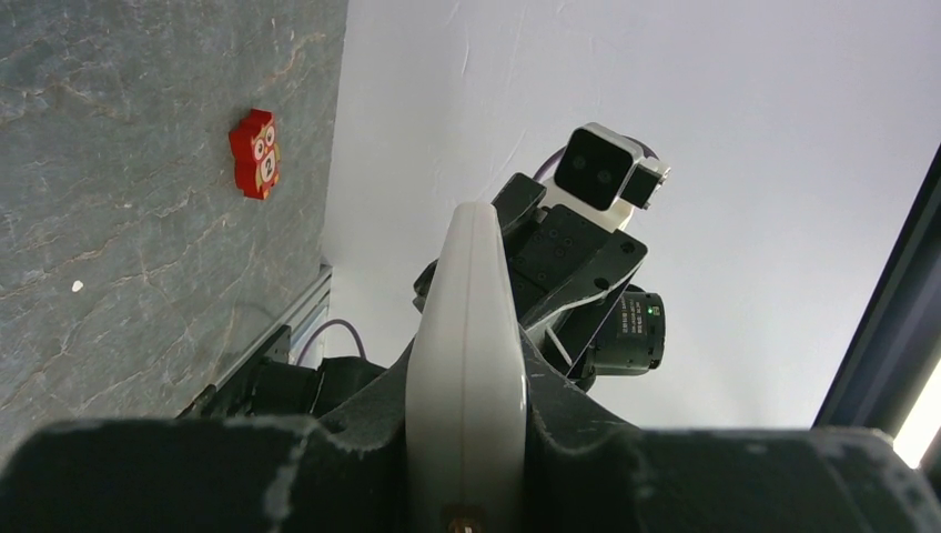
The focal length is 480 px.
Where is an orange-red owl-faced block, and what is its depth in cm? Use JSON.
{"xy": [255, 153], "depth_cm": 40.6}
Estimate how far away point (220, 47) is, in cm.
35.1
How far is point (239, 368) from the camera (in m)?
0.499
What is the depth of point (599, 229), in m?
0.276
